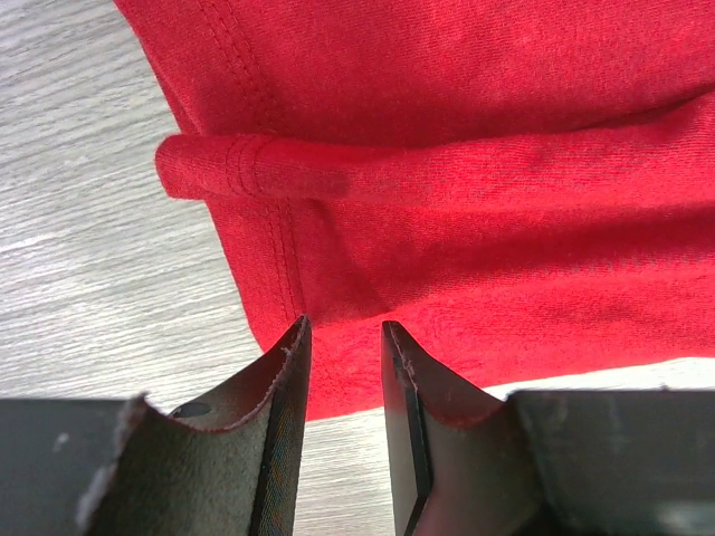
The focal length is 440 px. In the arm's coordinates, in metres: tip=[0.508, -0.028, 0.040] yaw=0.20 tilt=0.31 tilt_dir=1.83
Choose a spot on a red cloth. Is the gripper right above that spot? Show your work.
Red cloth: at (483, 173)
Spot straight below the gripper: (349, 301)
Error right in the picture ≈ 0.039 m
Error up in the picture ≈ 0.052 m
Picture right, in the arm's axes = (cos(yaw), sin(yaw)) = (cos(0.20), sin(0.20)) = (0.980, 0.199)
Picture up, in the arm's axes = (-sin(yaw), cos(yaw)) = (-0.199, 0.980)
Move = error right * picture right + error up * picture up = 0.039 * (0.980, 0.199) + 0.052 * (-0.199, 0.980) = (0.028, 0.059) m
New position = tip + move = (0.508, -0.028) + (0.028, 0.059) = (0.536, 0.031) m
Length of the move = sqrt(0.028^2 + 0.059^2) = 0.065 m
Lined up (within 0.02 m)? 0.065 >= 0.02, so no
